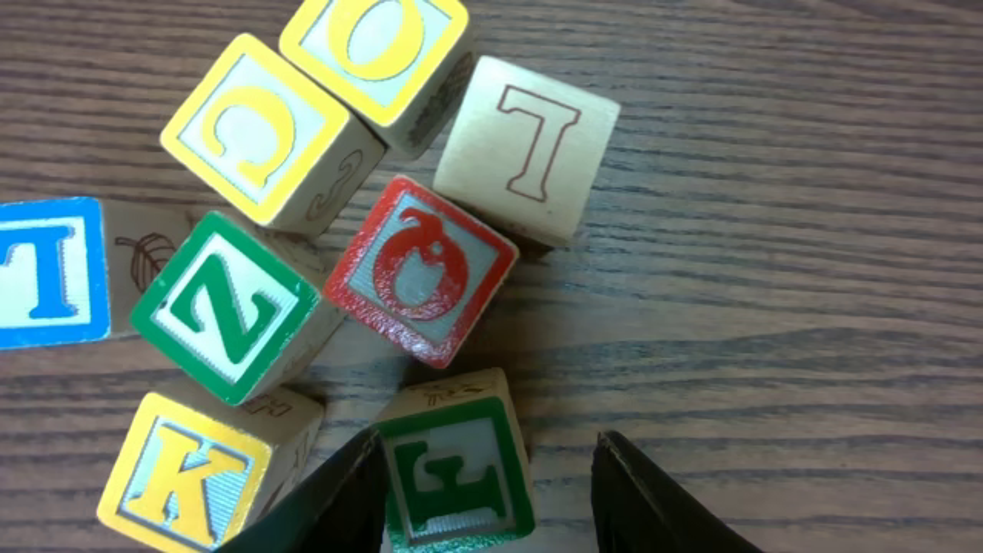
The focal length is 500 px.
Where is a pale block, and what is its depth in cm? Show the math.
Position in the image: (533, 125)
Endpoints: (497, 224), (551, 79)
Size in pixels = √((551 - 497)² + (224 - 79)²) = 155 px
Physical size ≈ 3.1 cm
Distance = focal length · physical size / size in pixels = 500 · 3.1 / 155 = 10.0 cm
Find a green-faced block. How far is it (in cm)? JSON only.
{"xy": [234, 314], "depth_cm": 10.0}
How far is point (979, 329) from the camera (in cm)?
12.5
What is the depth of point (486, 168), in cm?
9.8
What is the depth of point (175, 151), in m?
0.101
